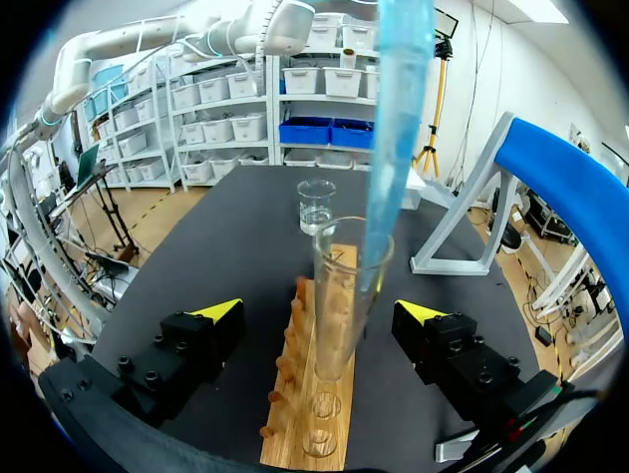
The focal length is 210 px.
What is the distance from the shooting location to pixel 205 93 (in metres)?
1.434

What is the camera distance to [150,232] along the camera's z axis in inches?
60.88

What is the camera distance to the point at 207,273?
30.1 centimetres

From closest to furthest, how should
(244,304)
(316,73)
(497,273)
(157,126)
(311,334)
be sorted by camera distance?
(311,334) → (244,304) → (497,273) → (316,73) → (157,126)

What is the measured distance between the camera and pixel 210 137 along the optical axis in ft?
5.596

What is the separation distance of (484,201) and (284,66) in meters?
2.782

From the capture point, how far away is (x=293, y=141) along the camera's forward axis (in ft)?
5.339

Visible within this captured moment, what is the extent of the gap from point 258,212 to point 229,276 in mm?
178

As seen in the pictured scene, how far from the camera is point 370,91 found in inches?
51.24

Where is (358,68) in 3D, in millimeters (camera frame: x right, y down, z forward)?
(339, -1327, 1248)

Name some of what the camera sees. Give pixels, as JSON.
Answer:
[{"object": "wooden rack", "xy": [297, 426]}, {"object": "clear glass test tube", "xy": [341, 315]}]

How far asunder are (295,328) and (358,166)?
6.180 feet

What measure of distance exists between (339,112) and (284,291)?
7.035 feet

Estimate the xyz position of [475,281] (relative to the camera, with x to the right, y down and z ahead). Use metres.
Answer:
(0.279, 0.082, 0.280)

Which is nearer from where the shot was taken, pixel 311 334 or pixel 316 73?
pixel 311 334

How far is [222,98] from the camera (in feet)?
4.932

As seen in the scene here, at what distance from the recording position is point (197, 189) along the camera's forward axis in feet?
7.058
